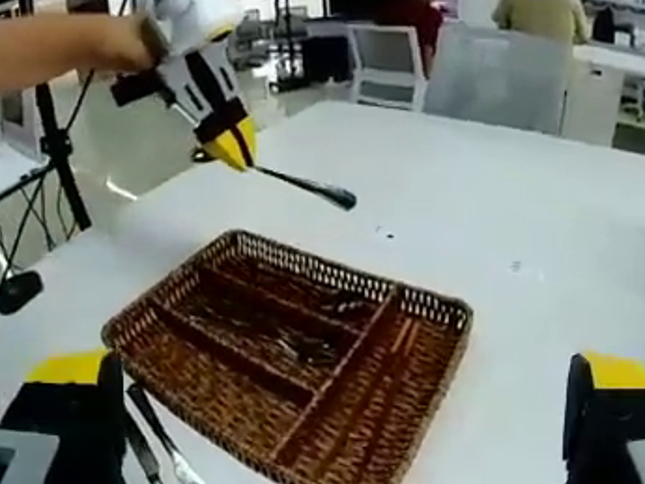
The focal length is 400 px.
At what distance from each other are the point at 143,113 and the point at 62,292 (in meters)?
4.26

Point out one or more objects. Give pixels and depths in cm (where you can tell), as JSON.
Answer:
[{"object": "knives", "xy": [189, 483], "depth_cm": 30.9}, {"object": "utensil", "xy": [303, 189]}, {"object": "tray", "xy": [363, 440], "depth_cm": 34.1}, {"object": "tripod stand", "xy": [64, 154], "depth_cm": 73.5}]

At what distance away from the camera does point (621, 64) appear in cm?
194.9

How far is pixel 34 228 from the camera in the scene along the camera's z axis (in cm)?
220.8

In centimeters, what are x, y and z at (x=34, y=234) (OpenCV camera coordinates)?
(-193.6, 2.8, 214.3)

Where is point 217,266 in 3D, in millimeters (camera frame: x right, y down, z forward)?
(-148, 37, 548)

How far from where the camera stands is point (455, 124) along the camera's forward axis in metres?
0.99

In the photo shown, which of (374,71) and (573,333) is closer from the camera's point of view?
(573,333)

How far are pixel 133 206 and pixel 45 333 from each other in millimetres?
351

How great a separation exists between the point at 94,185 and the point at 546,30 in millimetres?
3233

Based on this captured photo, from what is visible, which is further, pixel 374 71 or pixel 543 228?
pixel 374 71

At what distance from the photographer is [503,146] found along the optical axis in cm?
85.2

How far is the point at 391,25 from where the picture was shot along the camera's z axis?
195.1cm

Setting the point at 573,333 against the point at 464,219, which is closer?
the point at 573,333

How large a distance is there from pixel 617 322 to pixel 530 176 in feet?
1.34

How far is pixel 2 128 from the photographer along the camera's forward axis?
27.14 inches

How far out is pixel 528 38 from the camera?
0.93 meters

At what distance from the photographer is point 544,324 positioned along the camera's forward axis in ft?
1.41
